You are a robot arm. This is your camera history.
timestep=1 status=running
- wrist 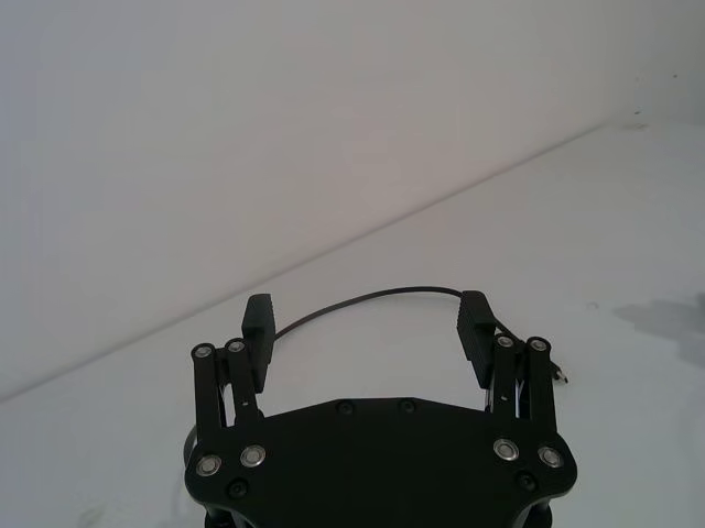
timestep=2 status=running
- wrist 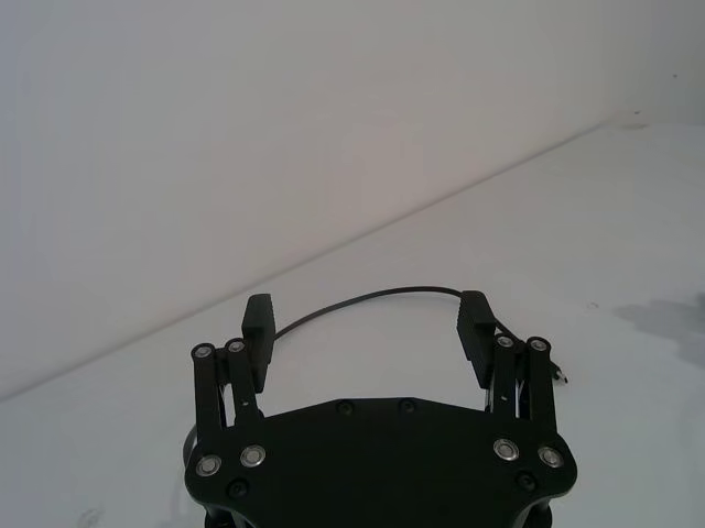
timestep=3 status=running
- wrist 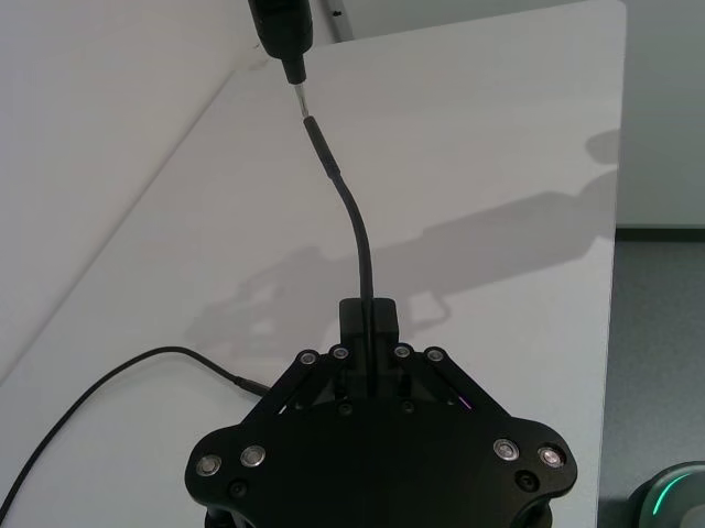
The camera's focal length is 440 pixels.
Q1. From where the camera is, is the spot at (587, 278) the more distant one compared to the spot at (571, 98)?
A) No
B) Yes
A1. A)

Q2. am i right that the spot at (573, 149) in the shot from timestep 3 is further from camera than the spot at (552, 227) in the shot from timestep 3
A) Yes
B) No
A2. A)

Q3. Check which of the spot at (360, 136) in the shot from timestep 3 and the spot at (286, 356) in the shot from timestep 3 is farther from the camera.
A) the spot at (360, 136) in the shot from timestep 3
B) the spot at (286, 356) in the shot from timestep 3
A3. A)

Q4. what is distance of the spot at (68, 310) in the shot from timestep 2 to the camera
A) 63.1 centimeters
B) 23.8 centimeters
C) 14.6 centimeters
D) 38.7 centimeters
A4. D)

